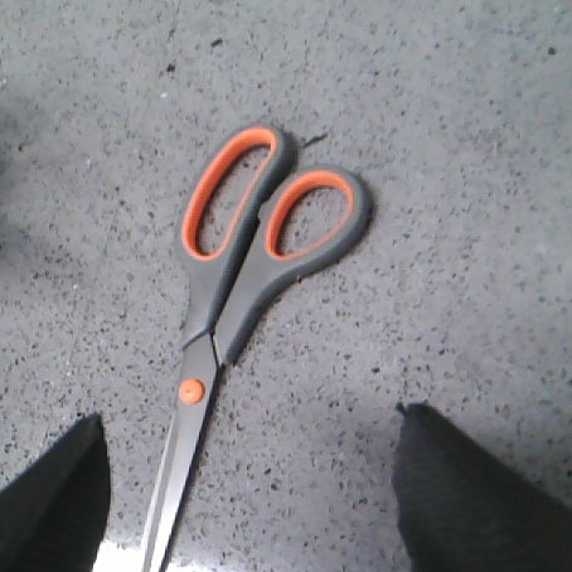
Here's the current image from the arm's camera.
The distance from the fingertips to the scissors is 5.7 inches.
